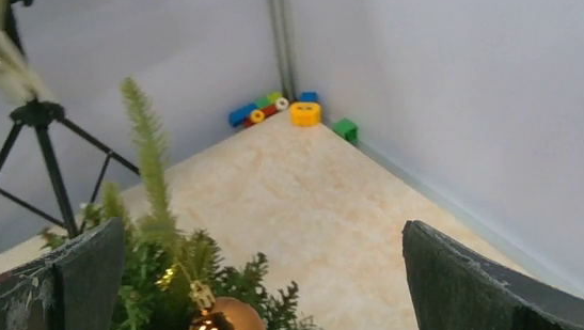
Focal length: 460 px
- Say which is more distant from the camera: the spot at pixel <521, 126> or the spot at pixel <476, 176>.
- the spot at pixel <476, 176>
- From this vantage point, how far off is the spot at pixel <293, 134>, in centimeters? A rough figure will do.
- 95 cm
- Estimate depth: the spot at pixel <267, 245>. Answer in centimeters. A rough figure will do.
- 74 cm
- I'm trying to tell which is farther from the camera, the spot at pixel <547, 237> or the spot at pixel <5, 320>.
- the spot at pixel <547, 237>
